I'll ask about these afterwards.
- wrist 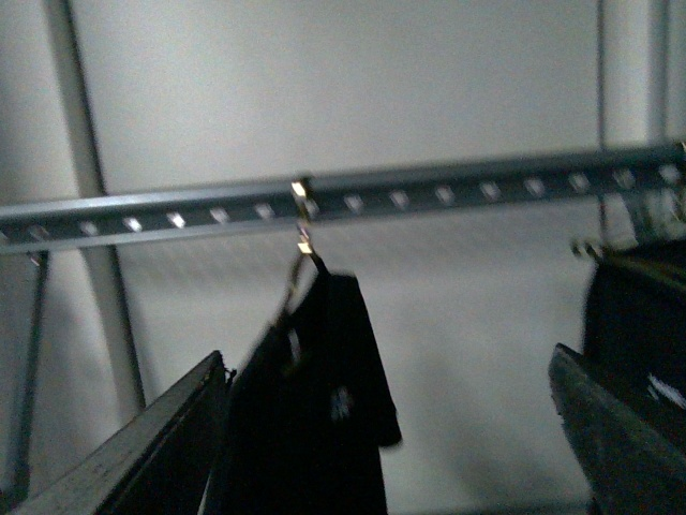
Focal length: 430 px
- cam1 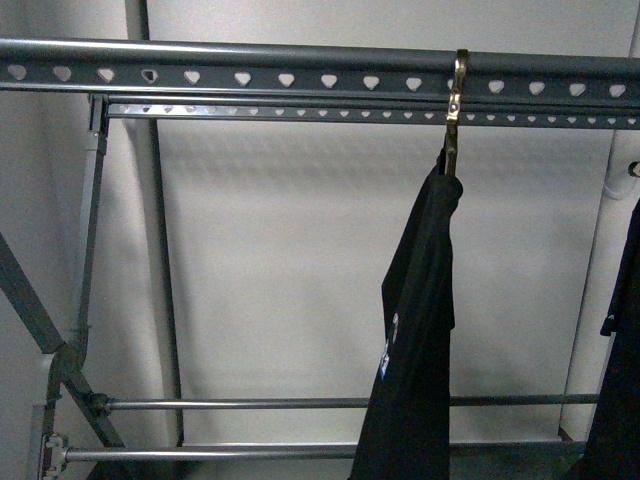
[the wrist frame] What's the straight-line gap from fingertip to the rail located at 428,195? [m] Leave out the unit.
0.425

